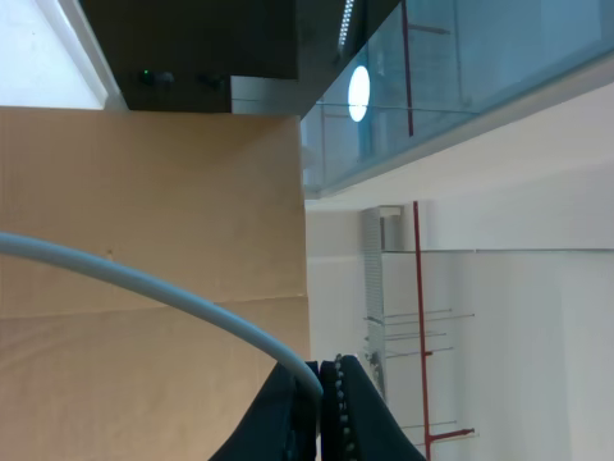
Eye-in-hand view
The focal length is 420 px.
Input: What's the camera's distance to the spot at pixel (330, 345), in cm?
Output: roughly 335.4 centimeters
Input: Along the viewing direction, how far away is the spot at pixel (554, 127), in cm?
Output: roughly 104.3 centimeters
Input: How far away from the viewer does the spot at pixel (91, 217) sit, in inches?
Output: roughly 33.0 inches
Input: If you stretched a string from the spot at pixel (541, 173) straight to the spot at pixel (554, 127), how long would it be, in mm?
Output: roughly 827 millimeters
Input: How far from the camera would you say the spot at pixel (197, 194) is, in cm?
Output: roughly 88.9 centimeters
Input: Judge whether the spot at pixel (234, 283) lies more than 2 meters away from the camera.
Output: no
